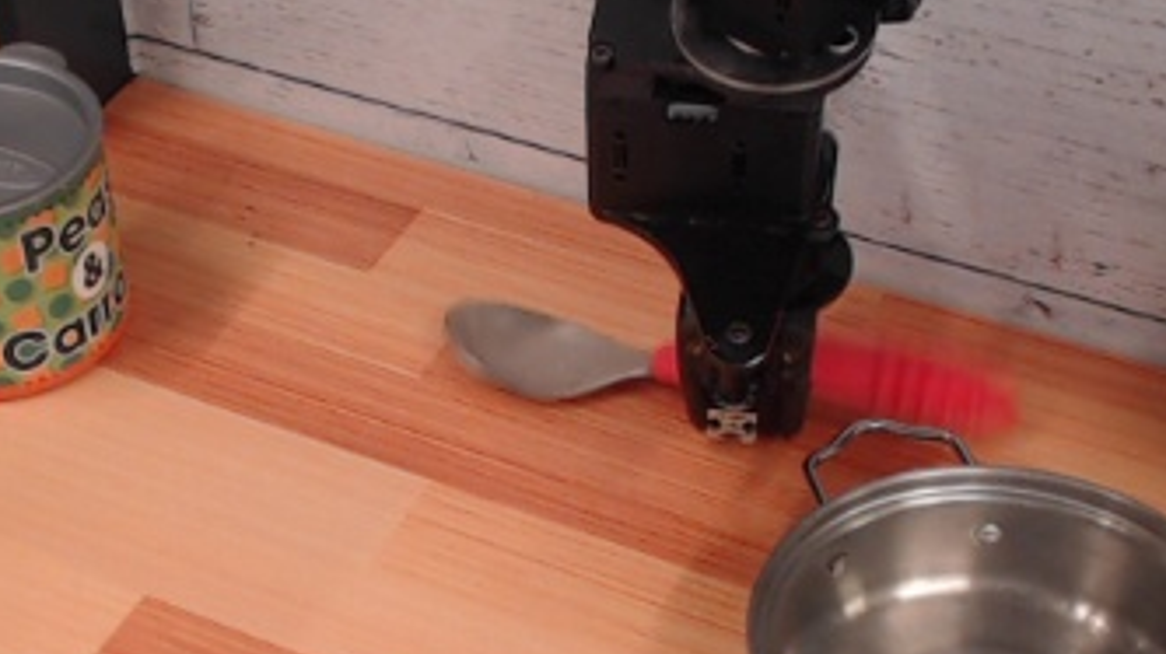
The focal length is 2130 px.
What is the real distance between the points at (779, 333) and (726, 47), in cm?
6.5
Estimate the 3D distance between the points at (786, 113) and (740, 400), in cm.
6.0
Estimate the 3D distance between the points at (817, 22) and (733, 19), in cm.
1.8
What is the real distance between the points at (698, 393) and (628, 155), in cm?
6.3
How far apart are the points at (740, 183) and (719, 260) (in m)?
0.02
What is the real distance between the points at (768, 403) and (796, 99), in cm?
9.0
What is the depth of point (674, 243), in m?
0.44
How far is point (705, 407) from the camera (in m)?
0.48
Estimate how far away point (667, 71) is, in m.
0.41
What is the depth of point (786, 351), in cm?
44.9
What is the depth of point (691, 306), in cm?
45.2
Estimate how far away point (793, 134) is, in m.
0.42
